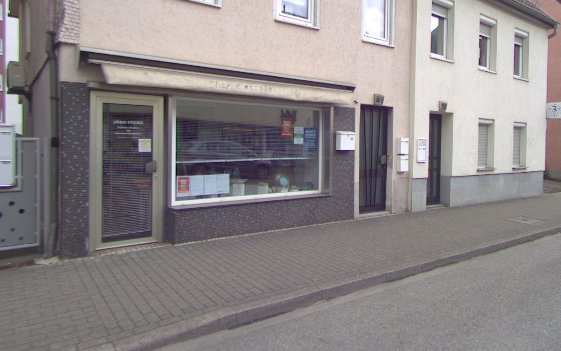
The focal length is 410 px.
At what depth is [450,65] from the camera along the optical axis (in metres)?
9.09

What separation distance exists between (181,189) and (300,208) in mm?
2083

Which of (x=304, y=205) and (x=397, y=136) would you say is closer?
(x=304, y=205)

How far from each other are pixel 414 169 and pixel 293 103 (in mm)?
3231

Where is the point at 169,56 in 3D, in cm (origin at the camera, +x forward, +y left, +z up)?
(555, 151, 157)

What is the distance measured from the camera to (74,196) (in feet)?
17.0

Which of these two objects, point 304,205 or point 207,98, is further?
point 304,205

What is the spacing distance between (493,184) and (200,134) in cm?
839

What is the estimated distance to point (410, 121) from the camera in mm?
8592

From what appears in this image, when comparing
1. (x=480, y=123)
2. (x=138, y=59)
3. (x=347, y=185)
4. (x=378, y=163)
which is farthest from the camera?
(x=480, y=123)

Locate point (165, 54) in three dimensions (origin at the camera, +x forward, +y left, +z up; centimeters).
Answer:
(560, 157, 160)

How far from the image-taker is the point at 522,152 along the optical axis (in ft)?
38.0

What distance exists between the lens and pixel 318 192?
24.4 ft

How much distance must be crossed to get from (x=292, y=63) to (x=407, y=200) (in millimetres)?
3945

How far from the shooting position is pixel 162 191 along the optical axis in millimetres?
6034

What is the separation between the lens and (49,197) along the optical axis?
5268mm

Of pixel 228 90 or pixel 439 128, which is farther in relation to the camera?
pixel 439 128

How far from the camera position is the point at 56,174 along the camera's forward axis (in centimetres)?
515

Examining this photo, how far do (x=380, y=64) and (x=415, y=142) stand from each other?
1827 mm

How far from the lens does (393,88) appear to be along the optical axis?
27.0ft

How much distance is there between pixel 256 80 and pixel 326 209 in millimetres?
2652

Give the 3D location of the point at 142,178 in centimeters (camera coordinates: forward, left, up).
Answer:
(585, 193, -4)

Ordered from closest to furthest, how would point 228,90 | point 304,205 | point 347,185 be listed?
point 228,90 < point 304,205 < point 347,185
